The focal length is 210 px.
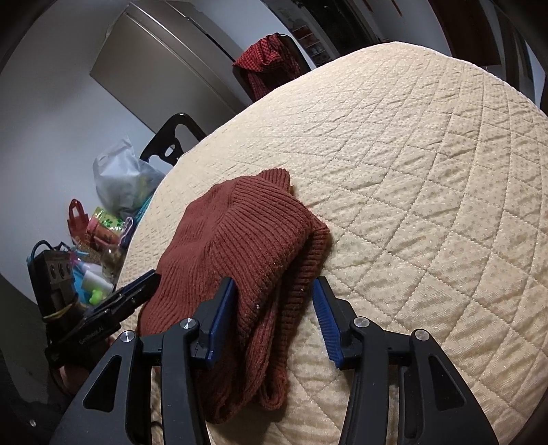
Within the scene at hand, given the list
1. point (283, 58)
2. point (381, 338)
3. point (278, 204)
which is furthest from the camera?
point (283, 58)

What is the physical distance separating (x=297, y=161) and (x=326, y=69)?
357 millimetres

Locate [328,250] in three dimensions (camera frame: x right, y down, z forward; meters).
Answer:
(0.037, 0.013, 0.135)

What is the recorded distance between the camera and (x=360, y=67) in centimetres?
28.1

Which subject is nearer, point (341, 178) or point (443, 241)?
point (443, 241)

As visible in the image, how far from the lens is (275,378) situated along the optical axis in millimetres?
97

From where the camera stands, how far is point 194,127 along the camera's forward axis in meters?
0.804

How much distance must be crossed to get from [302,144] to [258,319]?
199mm

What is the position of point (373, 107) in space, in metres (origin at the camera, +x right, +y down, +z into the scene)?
(0.114, -0.139, 0.189)

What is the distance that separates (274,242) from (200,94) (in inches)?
48.01

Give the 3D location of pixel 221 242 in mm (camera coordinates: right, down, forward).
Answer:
(-36, 9, 149)

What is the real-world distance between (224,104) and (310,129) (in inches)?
40.30

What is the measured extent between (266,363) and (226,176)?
0.936ft

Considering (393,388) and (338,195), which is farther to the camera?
(338,195)

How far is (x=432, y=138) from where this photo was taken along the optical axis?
120 millimetres

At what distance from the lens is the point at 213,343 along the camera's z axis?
71 millimetres

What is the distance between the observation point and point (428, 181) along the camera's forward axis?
109 mm

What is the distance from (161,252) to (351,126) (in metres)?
0.349

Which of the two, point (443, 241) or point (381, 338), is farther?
point (443, 241)

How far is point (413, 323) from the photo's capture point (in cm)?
7.7

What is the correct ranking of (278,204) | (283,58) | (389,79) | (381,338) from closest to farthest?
1. (381,338)
2. (278,204)
3. (389,79)
4. (283,58)

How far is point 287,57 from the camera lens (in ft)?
2.398

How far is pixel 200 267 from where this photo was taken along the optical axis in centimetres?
14.7
